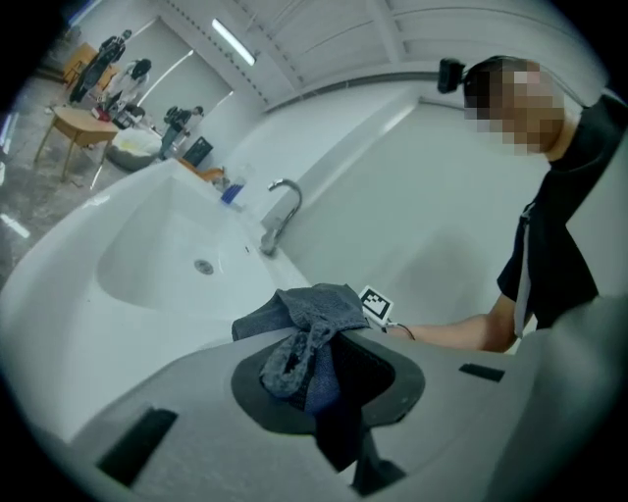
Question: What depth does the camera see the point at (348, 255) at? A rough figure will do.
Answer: The point at (348, 255) sits 0.65 meters from the camera.

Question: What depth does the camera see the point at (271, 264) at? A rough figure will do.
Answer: The point at (271, 264) sits 0.48 meters from the camera.

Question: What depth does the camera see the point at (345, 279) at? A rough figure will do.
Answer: The point at (345, 279) sits 0.62 meters from the camera.

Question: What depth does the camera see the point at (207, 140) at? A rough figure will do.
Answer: The point at (207, 140) sits 2.55 meters from the camera.

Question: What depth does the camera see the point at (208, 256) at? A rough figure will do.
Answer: The point at (208, 256) sits 0.46 meters from the camera.

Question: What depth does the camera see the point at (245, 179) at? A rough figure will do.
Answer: The point at (245, 179) sits 0.69 meters from the camera.

